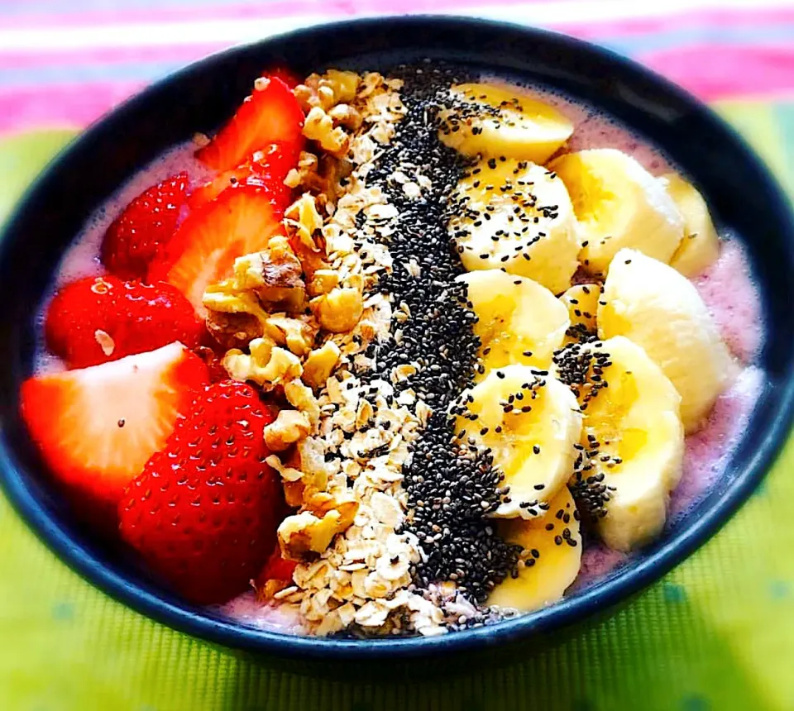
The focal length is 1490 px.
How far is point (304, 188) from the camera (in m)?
0.307
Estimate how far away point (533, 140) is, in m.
0.310
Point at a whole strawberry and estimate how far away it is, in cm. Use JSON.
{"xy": [208, 498], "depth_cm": 25.9}
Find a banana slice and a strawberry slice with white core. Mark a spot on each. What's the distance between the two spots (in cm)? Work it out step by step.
Banana slice: pixel (624, 438), depth ≈ 27.0 cm
Strawberry slice with white core: pixel (109, 417), depth ≈ 27.4 cm
Gap in the image plane ≈ 9.4 cm
Depth gap = 27.4 - 27.0 = 0.4 cm
Distance = sqrt(gap in the image plane^2 + depth gap^2) = sqrt(9.4^2 + 0.4^2) = 9.4 cm
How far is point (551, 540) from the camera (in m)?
0.259
